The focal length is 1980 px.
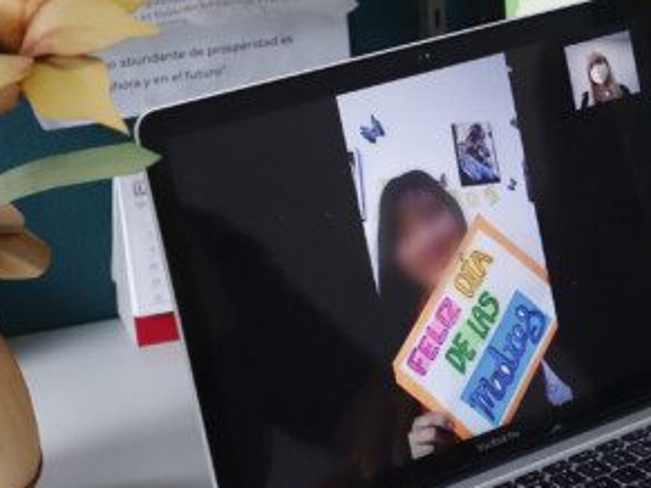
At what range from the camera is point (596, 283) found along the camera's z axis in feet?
3.85

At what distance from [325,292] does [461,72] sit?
0.15 m

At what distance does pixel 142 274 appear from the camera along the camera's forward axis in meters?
1.31

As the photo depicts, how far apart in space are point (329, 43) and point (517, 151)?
10.0 inches

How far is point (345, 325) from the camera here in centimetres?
108

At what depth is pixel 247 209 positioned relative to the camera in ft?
3.47

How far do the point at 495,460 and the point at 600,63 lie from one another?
0.25 m

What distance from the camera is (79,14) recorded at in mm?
1002

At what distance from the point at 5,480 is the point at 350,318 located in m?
0.20

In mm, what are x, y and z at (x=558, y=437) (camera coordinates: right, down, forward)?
(134, 112, 1140)

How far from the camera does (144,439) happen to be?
1.21 metres

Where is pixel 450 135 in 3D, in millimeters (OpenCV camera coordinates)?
(71, -61, 1121)

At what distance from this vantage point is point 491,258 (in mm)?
1131

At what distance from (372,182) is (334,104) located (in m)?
0.05

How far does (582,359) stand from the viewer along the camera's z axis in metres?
1.16

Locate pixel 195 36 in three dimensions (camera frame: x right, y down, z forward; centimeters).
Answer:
(-8, -14, 132)

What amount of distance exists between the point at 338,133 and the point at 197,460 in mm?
228

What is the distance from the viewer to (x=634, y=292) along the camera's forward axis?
3.89 feet
